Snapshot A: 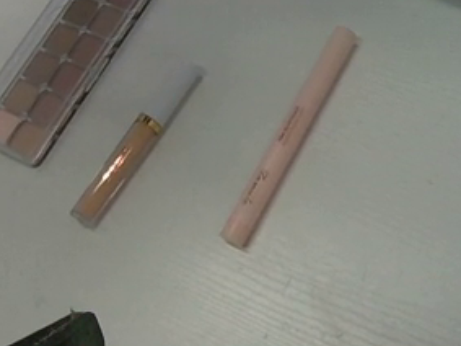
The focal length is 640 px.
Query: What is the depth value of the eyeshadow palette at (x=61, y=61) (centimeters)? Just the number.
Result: 39.1
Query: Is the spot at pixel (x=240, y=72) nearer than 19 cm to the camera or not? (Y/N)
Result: N
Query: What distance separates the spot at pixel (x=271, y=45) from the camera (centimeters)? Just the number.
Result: 36.5
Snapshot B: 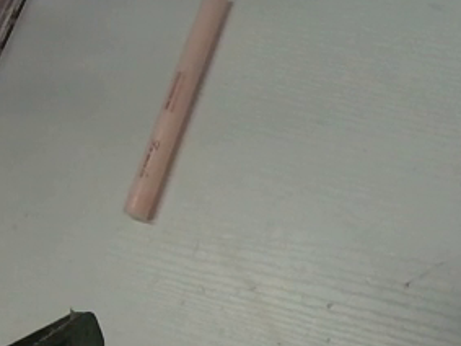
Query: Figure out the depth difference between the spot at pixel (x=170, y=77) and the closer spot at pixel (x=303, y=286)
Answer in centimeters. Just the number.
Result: 6.3
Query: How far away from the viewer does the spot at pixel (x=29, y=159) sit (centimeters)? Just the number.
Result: 36.0
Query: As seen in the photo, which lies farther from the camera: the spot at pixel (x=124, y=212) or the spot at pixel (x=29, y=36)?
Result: spot at pixel (x=29, y=36)
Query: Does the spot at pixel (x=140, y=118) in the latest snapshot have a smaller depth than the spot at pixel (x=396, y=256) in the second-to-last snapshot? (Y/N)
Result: N
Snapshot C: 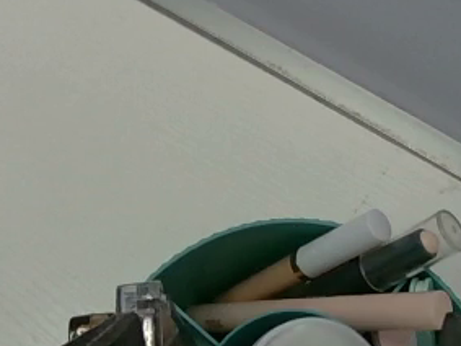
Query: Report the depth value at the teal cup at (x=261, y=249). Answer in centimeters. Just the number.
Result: 26.1
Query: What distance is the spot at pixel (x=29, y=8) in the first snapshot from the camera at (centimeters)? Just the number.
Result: 42.2
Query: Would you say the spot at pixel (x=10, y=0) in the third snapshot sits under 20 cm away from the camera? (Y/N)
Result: N
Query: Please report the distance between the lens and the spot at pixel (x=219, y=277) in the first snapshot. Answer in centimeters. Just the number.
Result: 31.5
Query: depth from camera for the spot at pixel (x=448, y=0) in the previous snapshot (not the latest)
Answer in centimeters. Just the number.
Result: 32.0
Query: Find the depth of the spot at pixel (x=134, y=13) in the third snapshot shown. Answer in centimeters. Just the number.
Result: 42.8
